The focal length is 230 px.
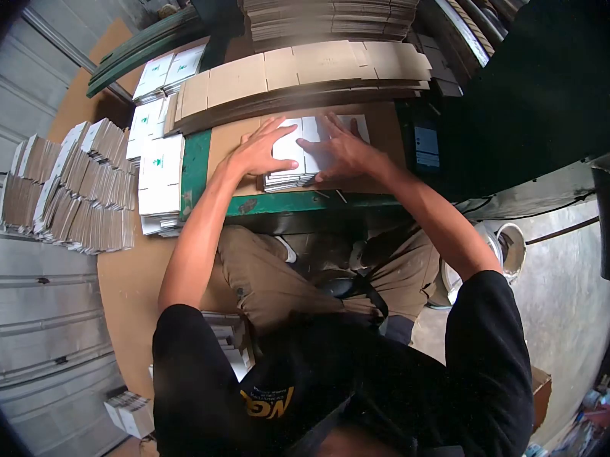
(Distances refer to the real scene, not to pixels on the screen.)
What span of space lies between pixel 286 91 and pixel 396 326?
0.620 meters

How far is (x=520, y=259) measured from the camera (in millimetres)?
920

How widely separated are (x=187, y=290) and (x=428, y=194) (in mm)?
396

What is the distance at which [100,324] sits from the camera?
125.8 cm

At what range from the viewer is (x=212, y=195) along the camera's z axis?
1.205 feet

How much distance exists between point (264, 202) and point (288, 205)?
0.057m

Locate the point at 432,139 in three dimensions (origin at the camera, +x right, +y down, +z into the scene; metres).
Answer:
(0.333, -0.235, 0.514)

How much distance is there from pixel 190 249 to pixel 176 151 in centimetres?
39.0

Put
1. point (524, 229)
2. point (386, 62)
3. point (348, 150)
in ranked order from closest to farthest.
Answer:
point (348, 150), point (386, 62), point (524, 229)

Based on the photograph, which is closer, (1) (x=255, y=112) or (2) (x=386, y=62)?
(2) (x=386, y=62)

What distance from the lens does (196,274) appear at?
32.0 cm

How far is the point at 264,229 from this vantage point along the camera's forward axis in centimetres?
112.0

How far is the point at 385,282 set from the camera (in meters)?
0.583

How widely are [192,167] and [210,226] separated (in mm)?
320

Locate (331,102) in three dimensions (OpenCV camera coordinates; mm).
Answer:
(67, -321, 531)

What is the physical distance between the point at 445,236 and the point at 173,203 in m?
0.622

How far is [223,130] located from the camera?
1.900ft

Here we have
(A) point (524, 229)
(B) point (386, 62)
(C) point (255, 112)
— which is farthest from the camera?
(A) point (524, 229)

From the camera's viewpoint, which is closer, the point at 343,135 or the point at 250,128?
the point at 343,135

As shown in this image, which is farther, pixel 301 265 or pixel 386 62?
pixel 301 265

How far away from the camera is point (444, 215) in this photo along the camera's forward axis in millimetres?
311

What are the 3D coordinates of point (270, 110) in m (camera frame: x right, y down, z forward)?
(-0.090, -0.306, 0.545)

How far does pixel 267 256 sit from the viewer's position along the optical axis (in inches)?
24.51
